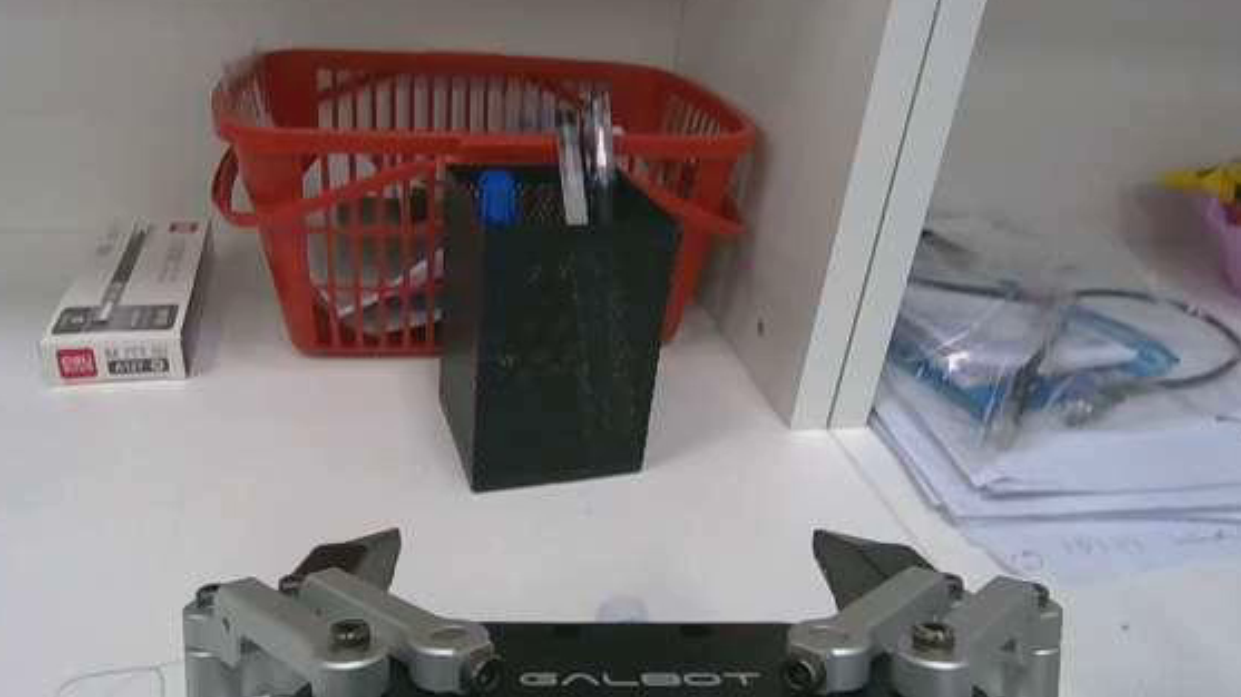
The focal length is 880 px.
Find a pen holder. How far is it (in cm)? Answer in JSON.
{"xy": [555, 306], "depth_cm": 31.0}
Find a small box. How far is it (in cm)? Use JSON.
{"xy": [123, 324], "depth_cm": 38.8}
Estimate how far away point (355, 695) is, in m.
0.115
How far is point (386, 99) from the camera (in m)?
0.514
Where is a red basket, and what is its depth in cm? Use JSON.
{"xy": [341, 139], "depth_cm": 35.0}
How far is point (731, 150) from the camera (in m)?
0.392
